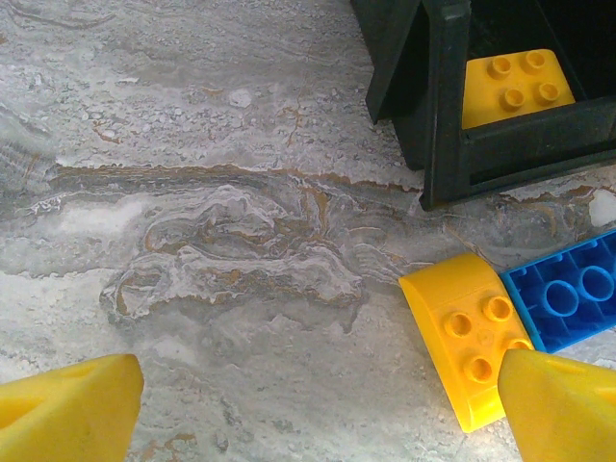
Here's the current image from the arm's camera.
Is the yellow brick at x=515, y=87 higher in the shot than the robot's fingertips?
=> yes
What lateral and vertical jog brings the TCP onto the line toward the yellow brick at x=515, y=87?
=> right: 8.5cm; up: 5.8cm
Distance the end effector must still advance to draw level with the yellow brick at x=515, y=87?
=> around 10.5cm
